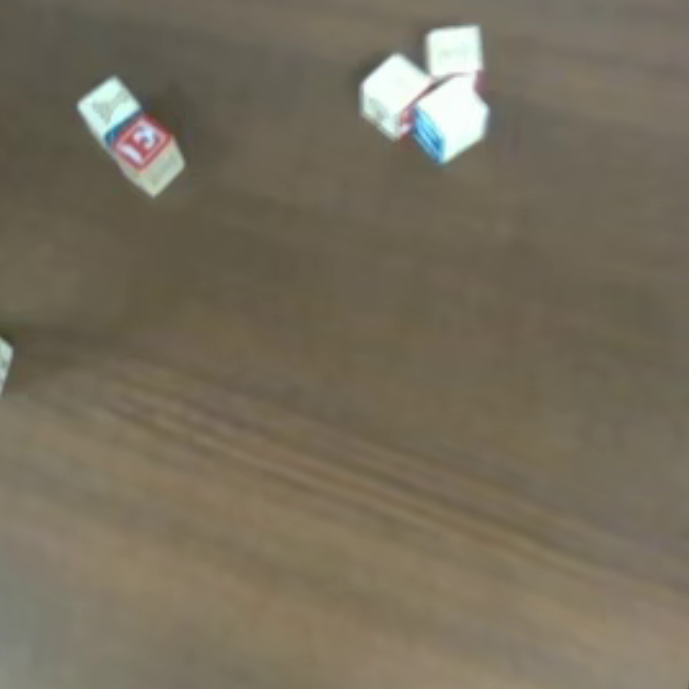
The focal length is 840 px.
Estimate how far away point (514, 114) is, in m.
0.519
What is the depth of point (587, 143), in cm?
50.8
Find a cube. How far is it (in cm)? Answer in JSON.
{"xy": [398, 83], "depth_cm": 50.1}
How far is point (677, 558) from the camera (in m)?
0.436
